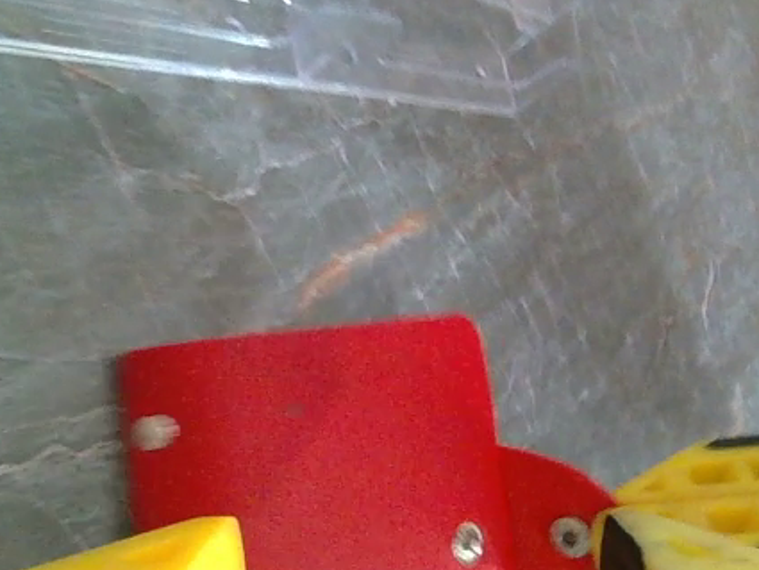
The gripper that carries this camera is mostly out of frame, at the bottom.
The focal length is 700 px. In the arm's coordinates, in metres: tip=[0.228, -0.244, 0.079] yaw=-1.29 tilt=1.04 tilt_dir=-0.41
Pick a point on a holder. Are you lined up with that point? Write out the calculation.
Holder: pixel (329, 470)
Where the gripper would land if it went straight down: (164, 532)
Gap right in the image ~ 0.025 m
Gap up in the image ~ 0.012 m
Image right, in the arm's axes = (cos(yaw), sin(yaw)) = (cos(-1.29), sin(-1.29)) = (0.277, -0.961)
Image up, in the arm's axes = (-sin(yaw), cos(yaw)) = (0.961, 0.277)
Move = gap right * image right + gap up * image up = 0.025 * (0.277, -0.961) + 0.012 * (0.961, 0.277) = (0.018, -0.021) m
Goal = tip + move = (0.228, -0.244) + (0.018, -0.021) = (0.246, -0.265) m
Distance to move = sqrt(0.018**2 + (-0.021)**2) = 0.028 m
Lined up (within 0.02 m)? 0.028 >= 0.02, so no
